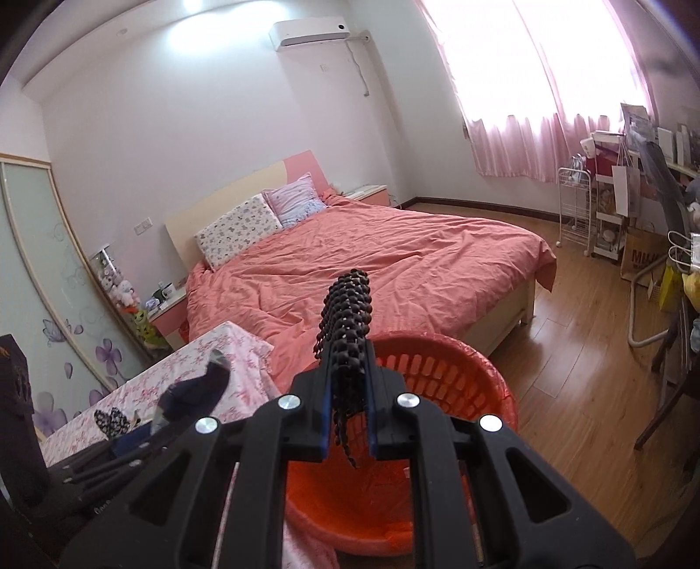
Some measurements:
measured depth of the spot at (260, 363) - 56.3 cm
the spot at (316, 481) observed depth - 28.5 cm
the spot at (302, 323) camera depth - 91.9 cm
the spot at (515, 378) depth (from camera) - 91.5 cm
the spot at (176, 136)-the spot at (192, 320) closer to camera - the spot at (192, 320)
